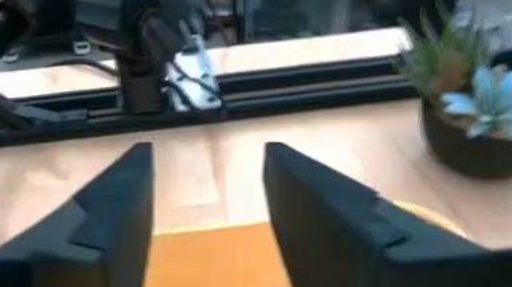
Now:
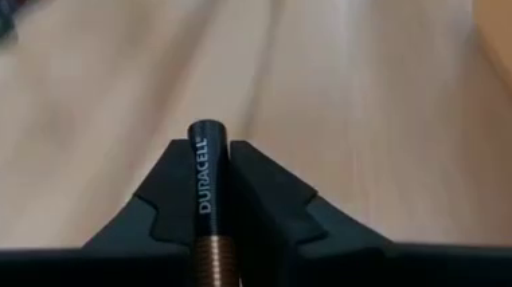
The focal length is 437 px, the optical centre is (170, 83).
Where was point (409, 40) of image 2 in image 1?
out of view
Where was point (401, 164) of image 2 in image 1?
out of view
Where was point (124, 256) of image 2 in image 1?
on the gripper
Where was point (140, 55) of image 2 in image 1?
out of view
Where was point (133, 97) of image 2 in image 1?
out of view
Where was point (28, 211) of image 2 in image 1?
out of view
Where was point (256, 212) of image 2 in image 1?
on the gripper
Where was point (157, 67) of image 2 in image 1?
out of view
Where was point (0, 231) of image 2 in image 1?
out of view
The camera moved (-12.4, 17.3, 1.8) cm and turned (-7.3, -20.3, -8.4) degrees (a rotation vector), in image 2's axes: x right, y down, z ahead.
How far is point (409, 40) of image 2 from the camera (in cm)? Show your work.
Match in image 1: out of view, so can't triangulate
Depth ≈ 25.6 cm
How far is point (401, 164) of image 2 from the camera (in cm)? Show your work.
Match in image 1: out of view, so can't triangulate
Depth ≈ 18.2 cm
